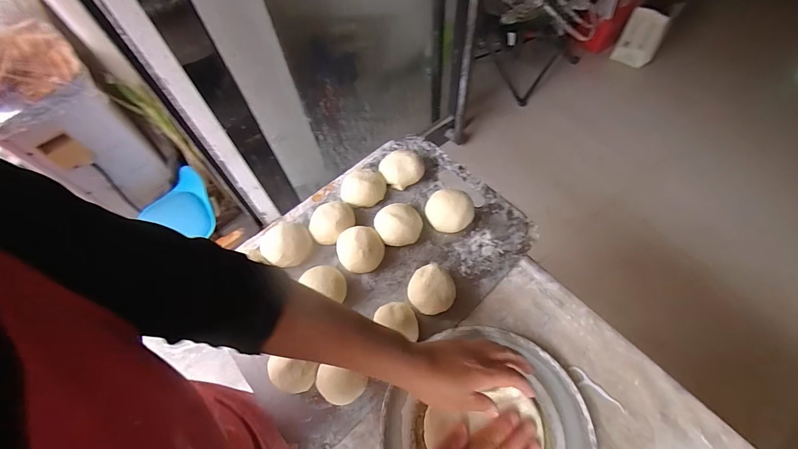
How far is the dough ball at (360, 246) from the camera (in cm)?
53.7
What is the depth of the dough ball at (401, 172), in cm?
60.4
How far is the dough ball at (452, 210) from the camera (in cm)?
55.9
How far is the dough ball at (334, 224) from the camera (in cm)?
56.7
